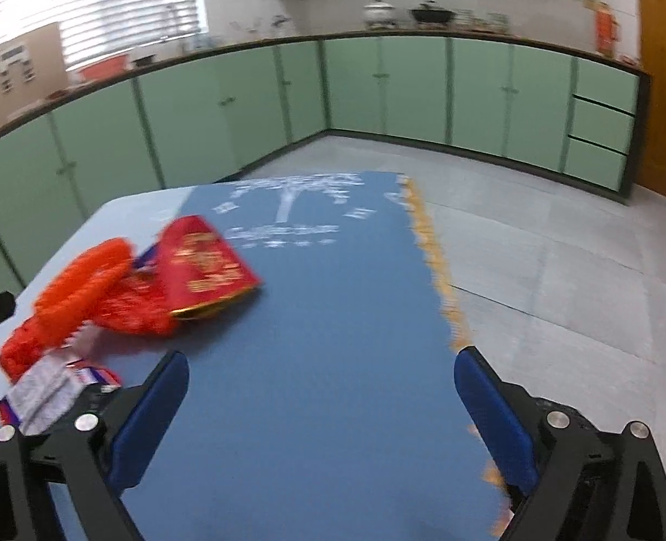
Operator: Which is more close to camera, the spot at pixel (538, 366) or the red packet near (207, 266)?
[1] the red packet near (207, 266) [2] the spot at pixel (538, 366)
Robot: 1
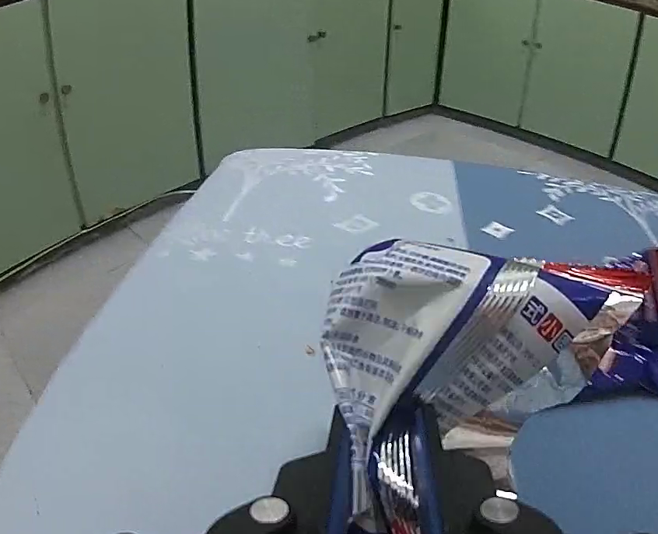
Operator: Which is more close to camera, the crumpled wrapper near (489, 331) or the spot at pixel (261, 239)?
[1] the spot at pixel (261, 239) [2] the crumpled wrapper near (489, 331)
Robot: 2
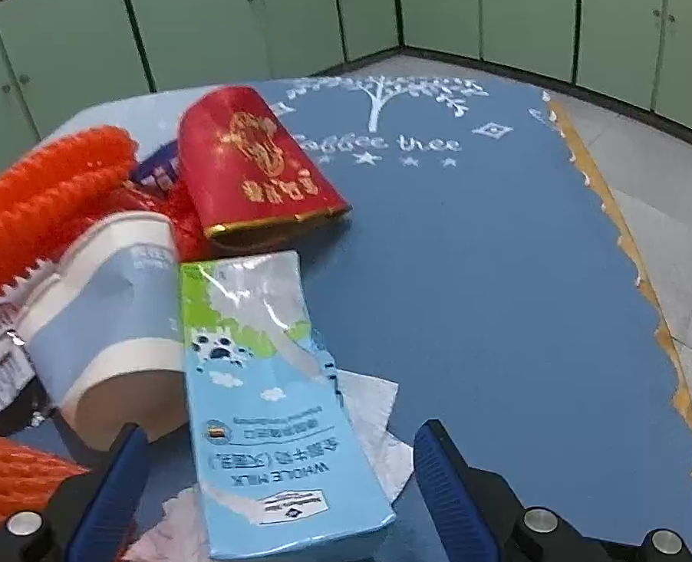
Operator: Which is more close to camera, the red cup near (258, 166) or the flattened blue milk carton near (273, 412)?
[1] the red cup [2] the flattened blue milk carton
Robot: 2
